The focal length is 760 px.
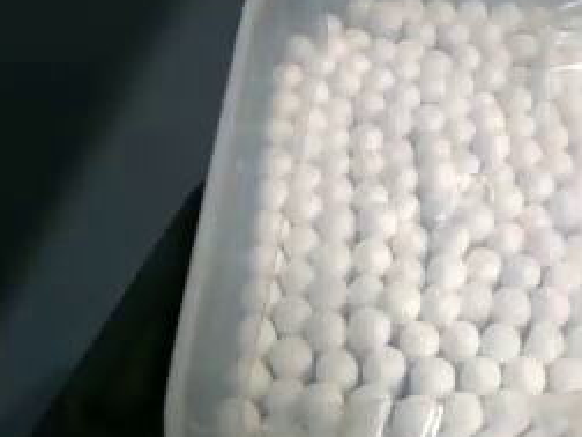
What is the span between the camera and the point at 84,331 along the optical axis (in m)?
0.185

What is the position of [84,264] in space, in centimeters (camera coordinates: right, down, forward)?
(-5.0, 1.2, 19.4)

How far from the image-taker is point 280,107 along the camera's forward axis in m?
0.110

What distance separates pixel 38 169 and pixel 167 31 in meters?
0.056

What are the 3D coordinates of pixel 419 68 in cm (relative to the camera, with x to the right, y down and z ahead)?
(1.9, -2.2, 11.2)

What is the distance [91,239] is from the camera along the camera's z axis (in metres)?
0.198

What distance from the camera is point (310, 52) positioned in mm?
114

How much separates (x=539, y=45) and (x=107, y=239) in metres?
0.123

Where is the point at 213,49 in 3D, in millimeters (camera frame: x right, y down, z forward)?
(-22, -49, 226)

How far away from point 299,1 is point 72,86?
12.2 cm

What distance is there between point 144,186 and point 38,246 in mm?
30

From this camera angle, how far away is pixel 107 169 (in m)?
0.208

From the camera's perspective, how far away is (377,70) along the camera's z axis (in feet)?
0.367

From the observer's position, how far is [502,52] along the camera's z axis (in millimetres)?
112

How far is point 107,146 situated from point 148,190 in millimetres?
19

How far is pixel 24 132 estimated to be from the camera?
8.46 inches

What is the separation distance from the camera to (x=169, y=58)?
0.740 feet
